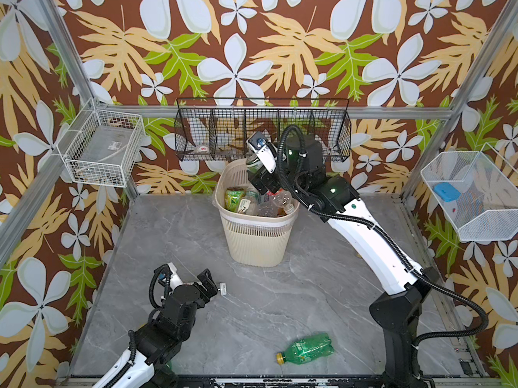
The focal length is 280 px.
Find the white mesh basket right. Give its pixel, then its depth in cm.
(481, 198), 83.4 cm
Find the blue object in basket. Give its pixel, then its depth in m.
(445, 191), 0.874 m
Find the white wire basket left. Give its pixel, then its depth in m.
(101, 146), 0.870 m
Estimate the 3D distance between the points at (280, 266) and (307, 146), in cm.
56.7
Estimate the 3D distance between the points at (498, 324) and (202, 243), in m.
0.94
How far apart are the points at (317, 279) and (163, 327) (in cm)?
55.8
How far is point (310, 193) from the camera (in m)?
0.54
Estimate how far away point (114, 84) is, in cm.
89.0
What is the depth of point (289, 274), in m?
0.99
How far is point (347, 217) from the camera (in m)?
0.51
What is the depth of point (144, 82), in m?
0.89
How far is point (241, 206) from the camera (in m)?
0.84
